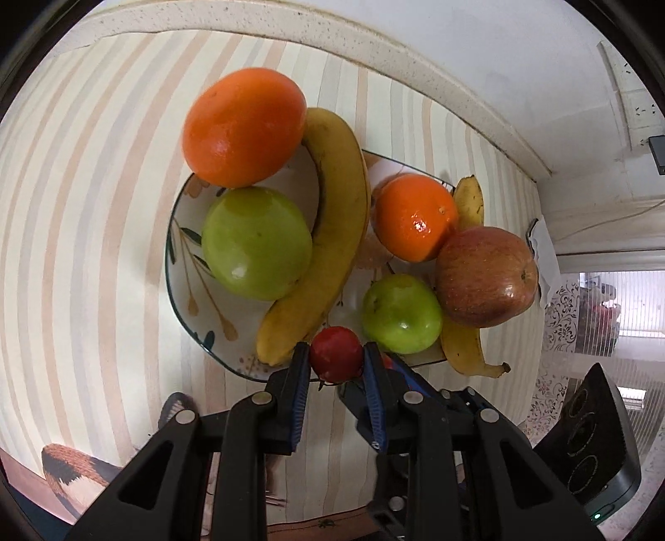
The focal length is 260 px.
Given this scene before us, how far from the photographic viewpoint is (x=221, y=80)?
0.077 metres

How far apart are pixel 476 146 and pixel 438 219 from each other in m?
0.231

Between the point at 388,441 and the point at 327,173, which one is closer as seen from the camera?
the point at 388,441

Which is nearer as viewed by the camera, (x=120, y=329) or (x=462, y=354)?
(x=120, y=329)

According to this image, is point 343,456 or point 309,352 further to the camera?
point 343,456

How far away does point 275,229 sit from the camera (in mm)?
110

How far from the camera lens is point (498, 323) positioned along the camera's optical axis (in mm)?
134

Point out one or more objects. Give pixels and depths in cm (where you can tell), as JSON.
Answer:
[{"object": "smaller green apple", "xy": [401, 312], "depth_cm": 14.4}, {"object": "long banana", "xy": [328, 233], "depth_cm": 14.3}, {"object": "crowded plate", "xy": [177, 287], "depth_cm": 11.8}, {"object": "red fruit", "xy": [336, 358], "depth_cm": 10.8}, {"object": "striped table", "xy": [83, 208]}]

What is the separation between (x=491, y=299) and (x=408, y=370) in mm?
64

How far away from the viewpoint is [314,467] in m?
0.175

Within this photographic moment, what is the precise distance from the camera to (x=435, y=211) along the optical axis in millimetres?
154

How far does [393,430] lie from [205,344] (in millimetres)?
103

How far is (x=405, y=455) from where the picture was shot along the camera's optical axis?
0.095m

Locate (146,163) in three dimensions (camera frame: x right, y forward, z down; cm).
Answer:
(-13.1, 12.8, -8.4)

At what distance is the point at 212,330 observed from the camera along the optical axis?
0.129 meters

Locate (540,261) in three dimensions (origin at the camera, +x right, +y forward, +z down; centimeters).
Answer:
(34.7, 32.7, -3.5)

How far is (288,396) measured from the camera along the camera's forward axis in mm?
80

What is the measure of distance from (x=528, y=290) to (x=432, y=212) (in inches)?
3.10
